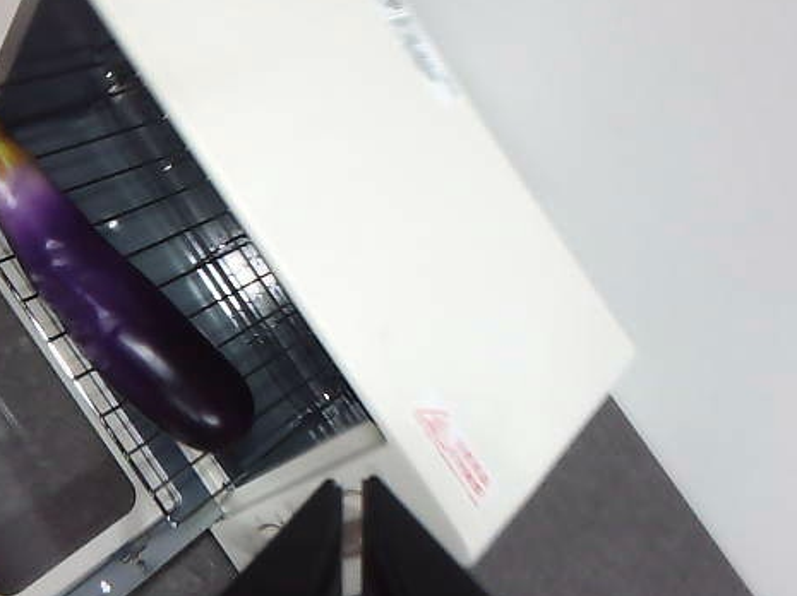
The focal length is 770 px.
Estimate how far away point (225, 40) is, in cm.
35.4
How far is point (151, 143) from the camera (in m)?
0.535
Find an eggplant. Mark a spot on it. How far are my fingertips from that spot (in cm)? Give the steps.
Where the fingertips would meet: at (354, 501), depth ≈ 12.3 cm
Eggplant: at (146, 348), depth ≈ 37.7 cm
Ahead = object depth − fingertip depth = 37.7 − 12.3 = 25.4 cm
Right of the fingertips ≈ -9.9 cm
Down from the fingertips ≈ -1.4 cm
Distance = √(ahead² + right² + down²) = √(25.4² + (-9.9)² + (-1.4)²) = 27.3 cm
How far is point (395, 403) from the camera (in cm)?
32.6
